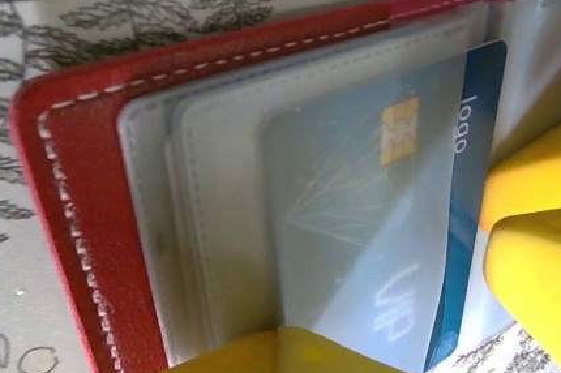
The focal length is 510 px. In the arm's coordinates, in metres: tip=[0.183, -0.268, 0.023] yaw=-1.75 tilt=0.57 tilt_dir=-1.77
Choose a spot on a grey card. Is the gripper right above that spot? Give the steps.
Grey card: pixel (355, 208)
Spot straight below the gripper: (249, 321)
Offset right in the image ≈ 0.018 m
Offset up in the image ≈ 0.026 m
Image right, in the arm's axes = (cos(yaw), sin(yaw)) = (cos(-1.75), sin(-1.75)) = (-0.178, -0.984)
Image up, in the arm's axes = (-sin(yaw), cos(yaw)) = (0.984, -0.178)
Move = offset right · image right + offset up · image up = 0.018 · (-0.178, -0.984) + 0.026 · (0.984, -0.178) = (0.022, -0.022) m
New position = tip + move = (0.183, -0.268) + (0.022, -0.022) = (0.205, -0.290) m
Length of the move = √(0.022² + (-0.022)²) = 0.031 m
Lined up (within 0.02 m)? 0.031 ≥ 0.02, so no
